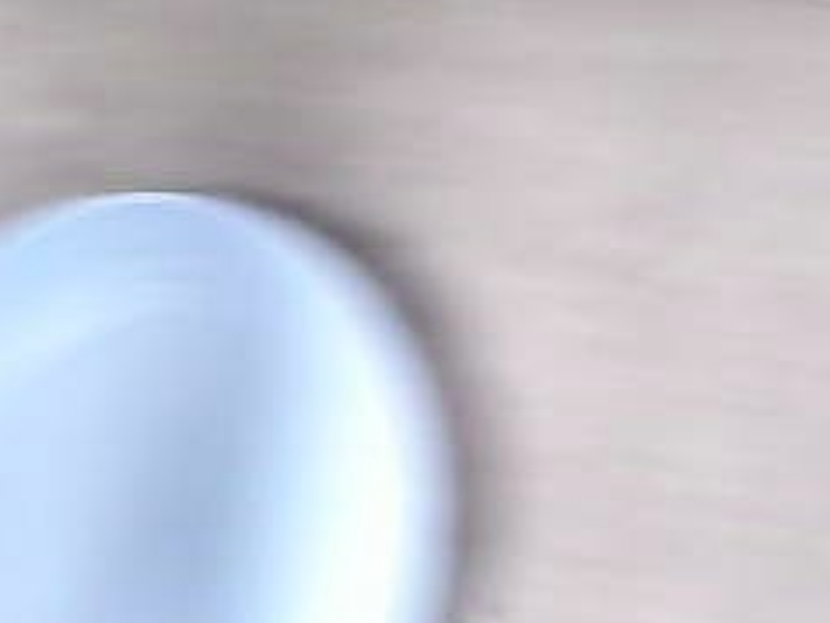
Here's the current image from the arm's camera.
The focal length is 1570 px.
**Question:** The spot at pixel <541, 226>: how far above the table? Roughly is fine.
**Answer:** Relative to the table, the height of the spot at pixel <541, 226> is 0.00m.

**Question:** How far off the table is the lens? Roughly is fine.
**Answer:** The camera is 0.36m above the table.

